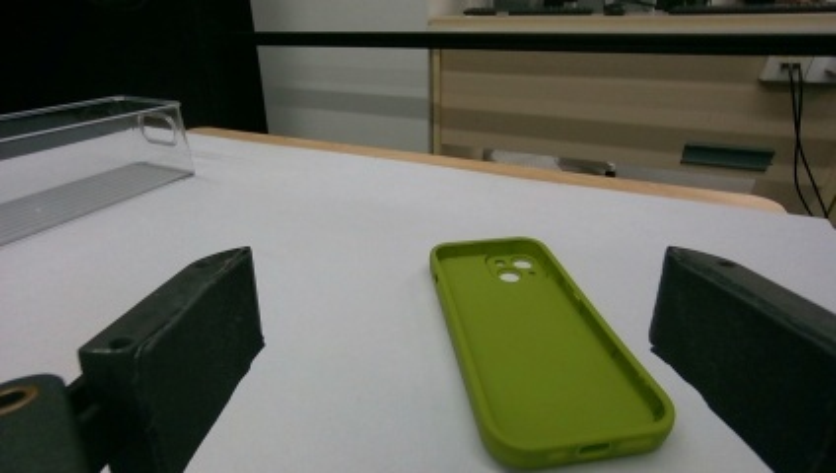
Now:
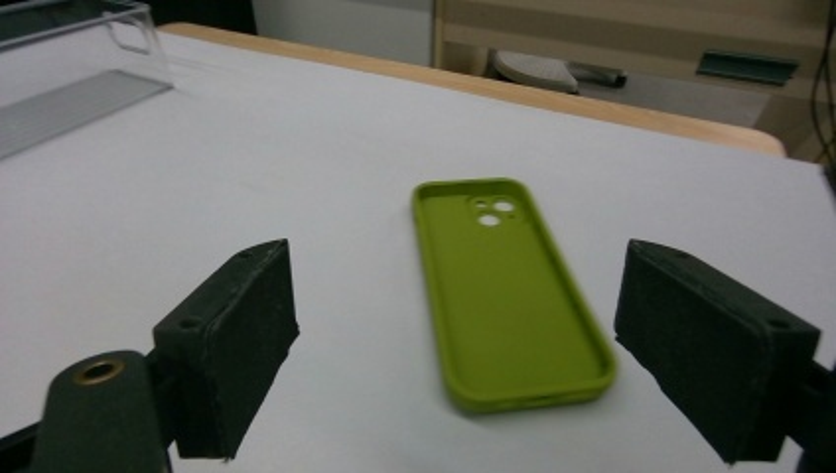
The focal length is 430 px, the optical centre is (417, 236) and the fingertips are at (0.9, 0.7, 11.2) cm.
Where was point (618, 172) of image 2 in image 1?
[632, 230]
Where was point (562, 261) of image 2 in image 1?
[592, 309]
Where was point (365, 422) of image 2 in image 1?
out of view
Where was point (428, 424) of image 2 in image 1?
out of view
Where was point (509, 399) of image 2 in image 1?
[559, 447]
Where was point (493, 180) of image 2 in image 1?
[511, 239]
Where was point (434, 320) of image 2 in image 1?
[464, 370]
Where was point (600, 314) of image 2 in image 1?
[640, 358]
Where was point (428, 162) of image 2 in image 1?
[443, 229]
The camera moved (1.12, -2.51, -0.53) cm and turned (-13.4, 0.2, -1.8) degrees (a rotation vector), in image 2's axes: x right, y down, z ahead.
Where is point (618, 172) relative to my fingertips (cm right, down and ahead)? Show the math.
Same point in image 1: (632, 230)
Lens distortion: small
With the camera's turn undone = (632, 230) rotated by (13.4, -0.2, 1.8) degrees = (638, 134)
Disparity in y = 134 - 172 = -38 px
Pixels from centre = 134 - 236 = -102 px
Depth = (focal length × move down - pixels from centre × move ahead) / disparity = (430 × (-2.51) - (-102) × (-0.53)) / (-38) = (-1079.3 - 54.06) / (-38) = -1133.36 / (-38) = 29.8 cm
Right of the camera = (x - centre x) × depth / focal length = (618 - 417) × 29.8 / 430 = 13.9 cm
Down from the camera = (y - centre y) × depth / focal length = (172 - 236) × 29.8 / 430 = -4.4 cm
Offset = (right, down, depth) - fingertips = (13.9, -4.4, 29.8) - (0.9, 0.7, 11.2) = (13.0, -5.1, 18.6) cm
If I closed now, would that point be between the fingertips? no
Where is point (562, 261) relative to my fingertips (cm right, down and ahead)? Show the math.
Same point in image 1: (592, 309)
Lens distortion: small
With the camera's turn undone = (592, 309) rotated by (13.4, -0.2, 1.8) degrees = (587, 213)
Disparity in y = 213 - 261 = -48 px
Pixels from centre = 213 - 236 = -23 px
Depth = (focal length × move down - pixels from centre × move ahead) / disparity = (430 × (-2.51) - (-23) × (-0.53)) / (-48) = (-1079.3 - 12.19) / (-48) = -1091.49 / (-48) = 22.7 cm
Right of the camera = (x - centre x) × depth / focal length = (562 - 417) × 22.7 / 430 = 7.7 cm
Down from the camera = (y - centre y) × depth / focal length = (261 - 236) × 22.7 / 430 = 1.3 cm
Offset = (right, down, depth) - fingertips = (7.7, 1.3, 22.7) - (0.9, 0.7, 11.2) = (6.8, 0.6, 11.5) cm
If I closed now, would that point be between the fingertips? no
